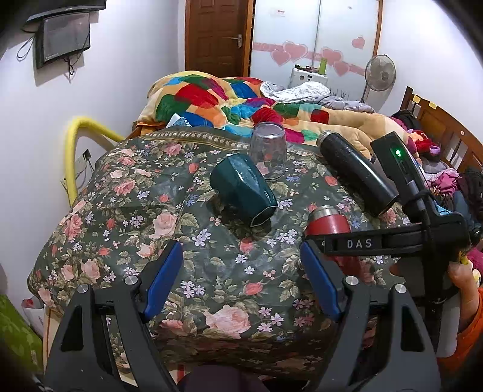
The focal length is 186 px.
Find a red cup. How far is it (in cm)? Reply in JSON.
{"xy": [327, 222], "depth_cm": 19.9}
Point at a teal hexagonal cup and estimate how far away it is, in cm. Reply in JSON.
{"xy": [243, 189], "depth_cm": 23.3}
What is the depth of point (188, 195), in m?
0.303
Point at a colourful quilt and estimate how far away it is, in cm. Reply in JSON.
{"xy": [212, 96], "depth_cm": 67.7}
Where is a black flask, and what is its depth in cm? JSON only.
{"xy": [356, 173], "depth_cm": 28.7}
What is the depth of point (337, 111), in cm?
70.1
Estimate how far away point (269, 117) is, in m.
0.625
